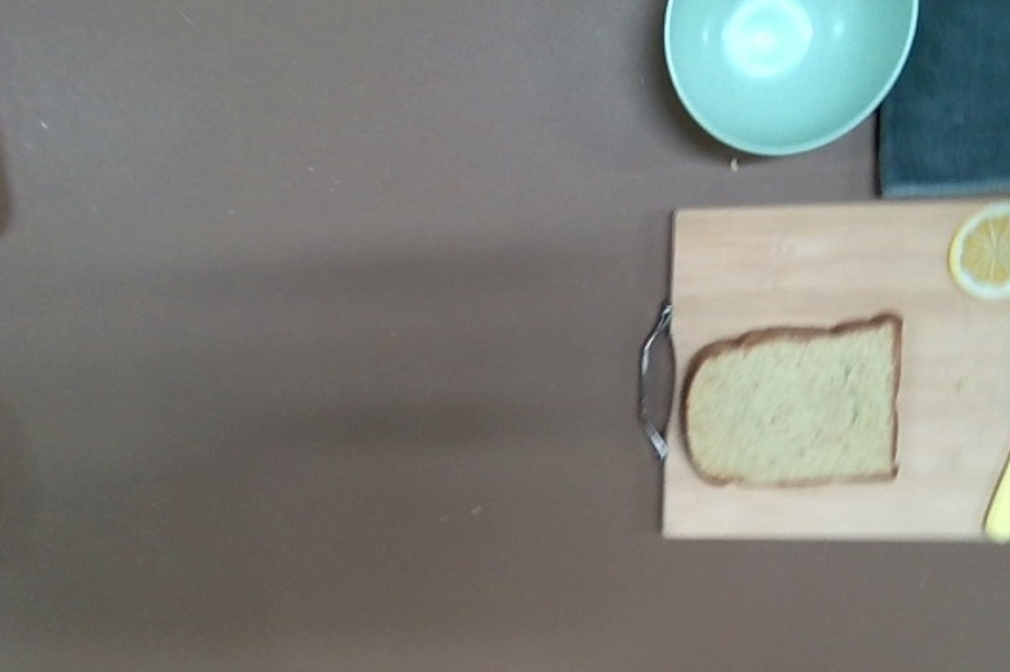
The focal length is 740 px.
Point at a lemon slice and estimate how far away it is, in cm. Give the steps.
Pixel: (997, 254)
Endpoints: (998, 203), (998, 298)
Size in pixels = 298 − 203 = 95 px
Physical size ≈ 6.0 cm
Distance = focal length × physical size / size in pixels = 740 × 6.0 / 95 = 46.7 cm
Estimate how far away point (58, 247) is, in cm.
51.8
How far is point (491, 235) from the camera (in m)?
0.495
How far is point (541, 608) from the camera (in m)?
0.591
